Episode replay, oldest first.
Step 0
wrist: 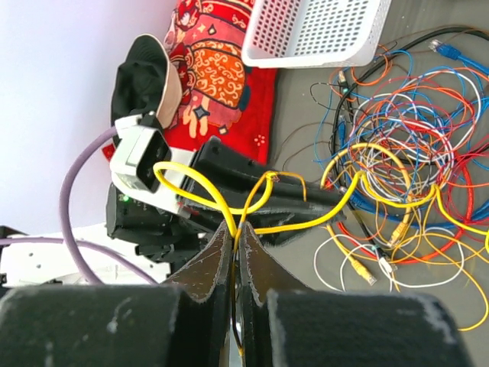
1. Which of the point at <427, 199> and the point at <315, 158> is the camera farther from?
The point at <315, 158>
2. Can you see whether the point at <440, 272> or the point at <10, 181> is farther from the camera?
The point at <10, 181>
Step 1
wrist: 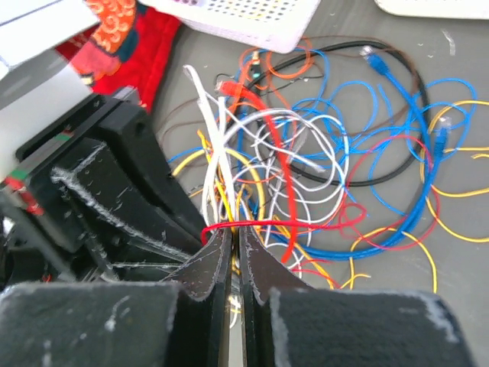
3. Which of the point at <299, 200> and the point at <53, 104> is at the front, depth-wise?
The point at <53, 104>
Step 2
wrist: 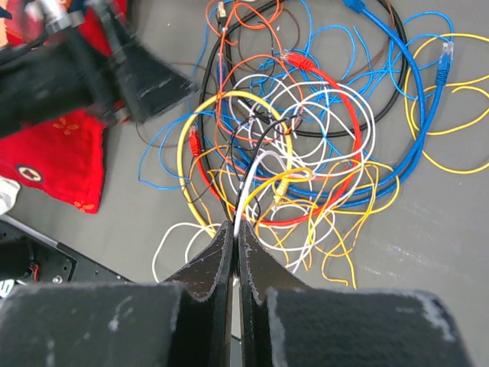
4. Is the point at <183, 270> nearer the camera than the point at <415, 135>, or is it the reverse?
The point at <183, 270>
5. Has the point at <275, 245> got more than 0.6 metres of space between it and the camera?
Nope
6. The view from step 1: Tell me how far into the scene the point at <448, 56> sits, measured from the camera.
About 0.367 metres
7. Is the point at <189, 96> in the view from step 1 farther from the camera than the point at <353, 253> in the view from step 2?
Yep
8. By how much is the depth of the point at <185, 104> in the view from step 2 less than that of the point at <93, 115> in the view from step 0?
0.318 metres
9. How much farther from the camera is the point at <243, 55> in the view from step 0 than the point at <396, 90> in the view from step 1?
0.208 metres
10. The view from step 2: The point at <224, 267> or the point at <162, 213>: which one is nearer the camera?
The point at <224, 267>
